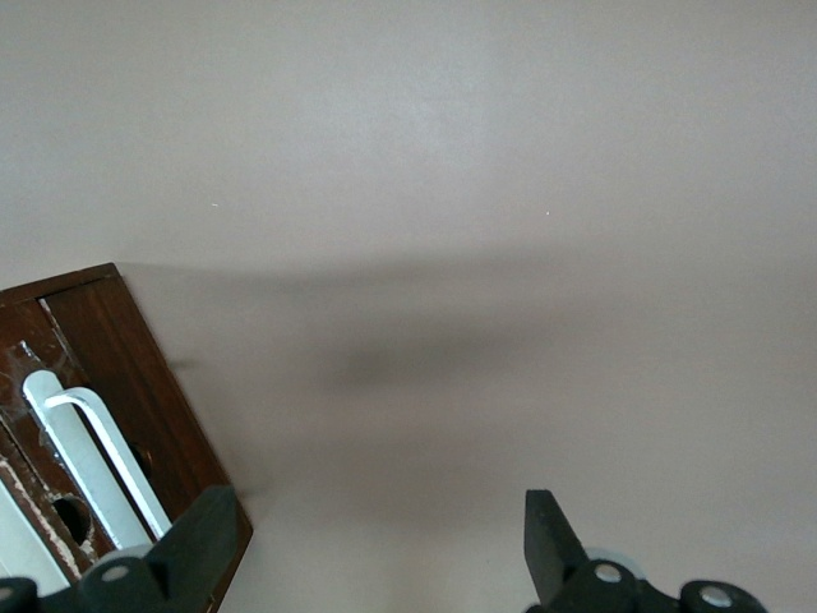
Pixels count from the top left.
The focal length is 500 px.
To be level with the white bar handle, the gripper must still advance 0.21 meters.
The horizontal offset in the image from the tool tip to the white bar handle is 0.24 meters to the left.
